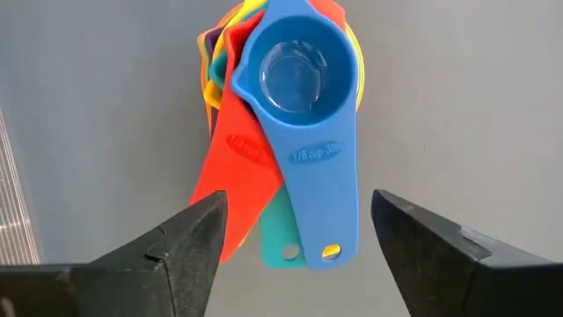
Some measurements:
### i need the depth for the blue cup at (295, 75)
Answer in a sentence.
It's about 5.8 inches away.

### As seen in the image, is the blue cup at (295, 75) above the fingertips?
Yes.

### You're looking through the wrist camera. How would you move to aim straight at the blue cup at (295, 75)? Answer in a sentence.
Correction is 0.1 inches to the left and 1.7 inches up.

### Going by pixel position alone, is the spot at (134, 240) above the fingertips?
No.

